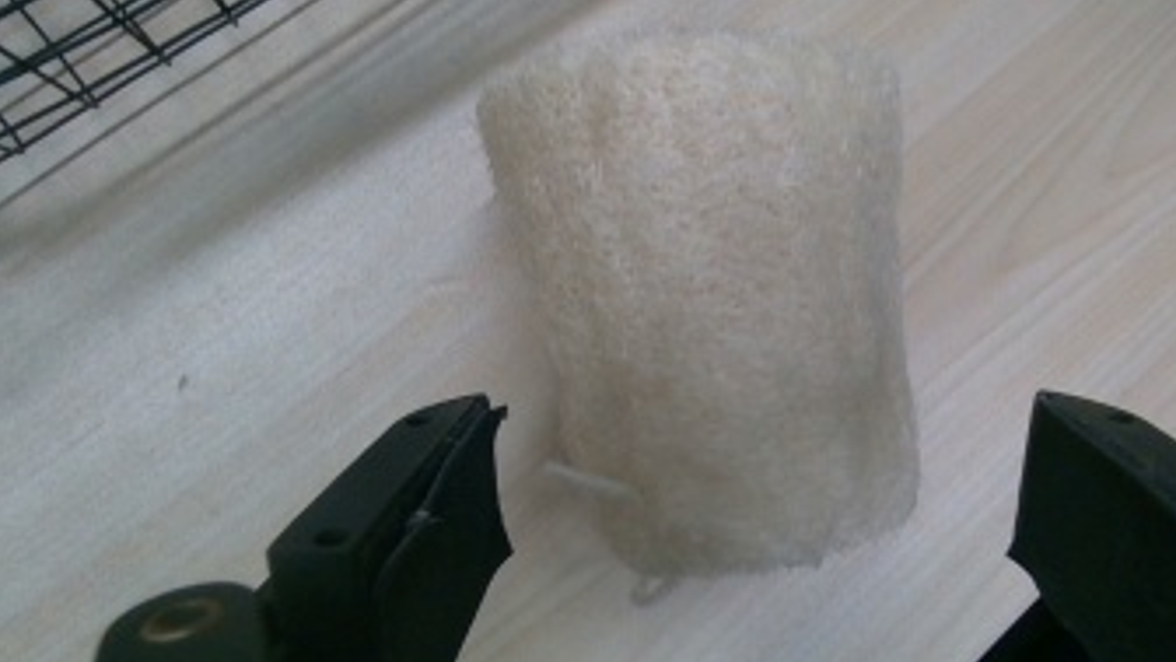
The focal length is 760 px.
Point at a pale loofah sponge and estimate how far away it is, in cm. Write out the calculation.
Location: (694, 152)
Opposite edges: (685, 36), (712, 571)
Apparent size = sqrt((712 - 685)^2 + (571 - 36)^2) = 536 px
Actual size: about 7.2 cm
Distance = focal length * actual size / apparent size = 760 * 7.2 / 536 = 10.2 cm
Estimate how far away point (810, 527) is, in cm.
10.7
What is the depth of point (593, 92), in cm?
9.4
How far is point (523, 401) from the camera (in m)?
0.15
